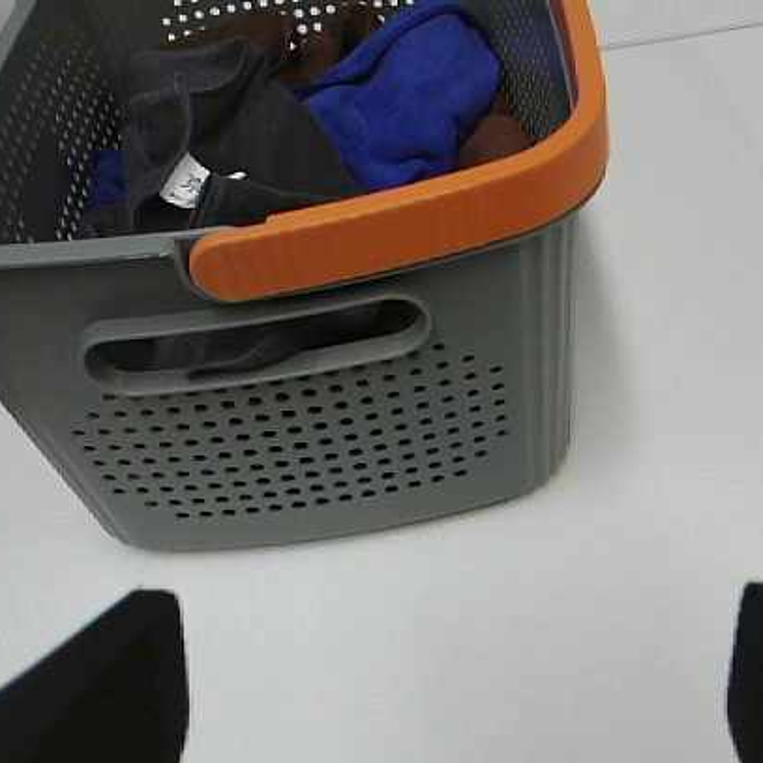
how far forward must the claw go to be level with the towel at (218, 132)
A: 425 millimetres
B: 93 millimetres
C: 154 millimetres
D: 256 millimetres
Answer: A: 425 millimetres
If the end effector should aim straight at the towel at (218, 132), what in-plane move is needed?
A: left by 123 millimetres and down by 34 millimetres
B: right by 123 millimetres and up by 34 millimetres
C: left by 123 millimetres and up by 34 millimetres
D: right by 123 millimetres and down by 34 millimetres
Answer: C: left by 123 millimetres and up by 34 millimetres
